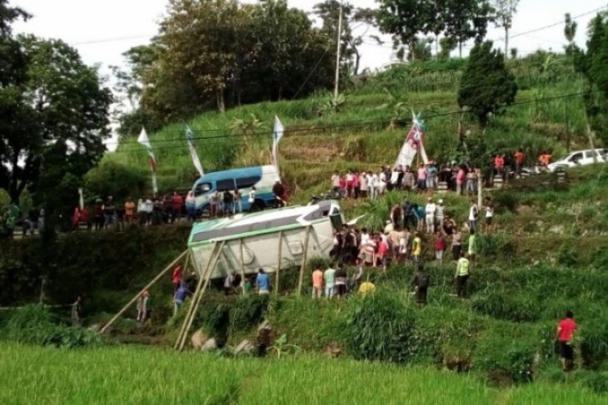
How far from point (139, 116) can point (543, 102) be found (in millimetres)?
23545

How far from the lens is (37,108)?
29625 millimetres

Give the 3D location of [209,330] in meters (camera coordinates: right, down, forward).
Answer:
(-2.48, 3.37, 20.77)

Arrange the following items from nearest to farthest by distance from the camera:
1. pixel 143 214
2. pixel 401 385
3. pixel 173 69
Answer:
pixel 401 385 < pixel 143 214 < pixel 173 69

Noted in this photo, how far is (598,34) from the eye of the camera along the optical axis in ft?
84.5

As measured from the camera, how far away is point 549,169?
1110 inches

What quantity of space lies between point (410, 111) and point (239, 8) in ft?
36.6

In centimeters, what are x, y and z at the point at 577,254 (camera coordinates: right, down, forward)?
(726, 139, 2098)

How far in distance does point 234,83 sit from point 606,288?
92.6 feet

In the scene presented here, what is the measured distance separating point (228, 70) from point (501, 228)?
73.8 ft

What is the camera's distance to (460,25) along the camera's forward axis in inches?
1897

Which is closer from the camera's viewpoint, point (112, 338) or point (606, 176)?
point (112, 338)

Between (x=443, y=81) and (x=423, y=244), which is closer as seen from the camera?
(x=423, y=244)

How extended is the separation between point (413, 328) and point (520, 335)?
93.8 inches

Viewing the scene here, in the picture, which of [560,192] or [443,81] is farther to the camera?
[443,81]

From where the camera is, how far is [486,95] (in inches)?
1127

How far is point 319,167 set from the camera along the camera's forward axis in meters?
32.2

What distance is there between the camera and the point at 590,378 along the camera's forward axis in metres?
14.4

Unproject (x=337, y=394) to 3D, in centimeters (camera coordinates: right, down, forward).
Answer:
(52, 299, 1230)

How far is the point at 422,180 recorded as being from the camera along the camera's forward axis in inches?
1020

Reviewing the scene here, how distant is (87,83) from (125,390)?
67.4ft

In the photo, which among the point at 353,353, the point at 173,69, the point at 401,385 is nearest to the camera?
the point at 401,385

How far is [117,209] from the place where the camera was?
28125 mm
